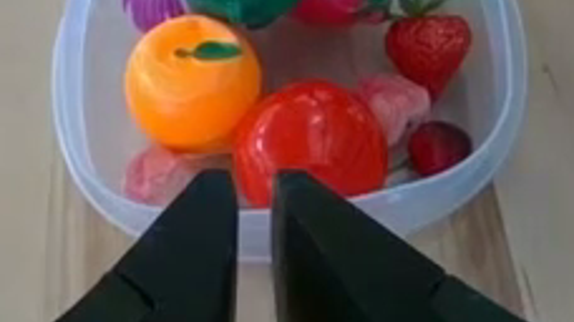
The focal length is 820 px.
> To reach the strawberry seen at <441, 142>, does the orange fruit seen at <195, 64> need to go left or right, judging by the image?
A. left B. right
B
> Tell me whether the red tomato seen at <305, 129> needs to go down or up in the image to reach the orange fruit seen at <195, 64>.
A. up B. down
A
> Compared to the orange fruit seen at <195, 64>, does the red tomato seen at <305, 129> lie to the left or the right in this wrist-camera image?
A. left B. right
B
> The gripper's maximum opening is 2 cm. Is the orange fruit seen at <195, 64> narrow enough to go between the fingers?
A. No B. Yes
A
